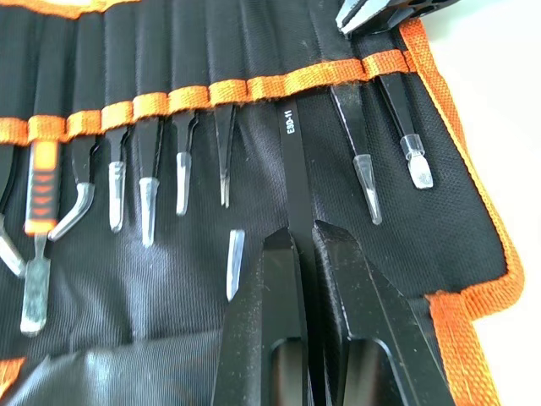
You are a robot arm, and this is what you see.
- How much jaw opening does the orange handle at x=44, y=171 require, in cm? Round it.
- 1 centimetre
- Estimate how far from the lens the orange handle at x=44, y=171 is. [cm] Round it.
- 12 centimetres
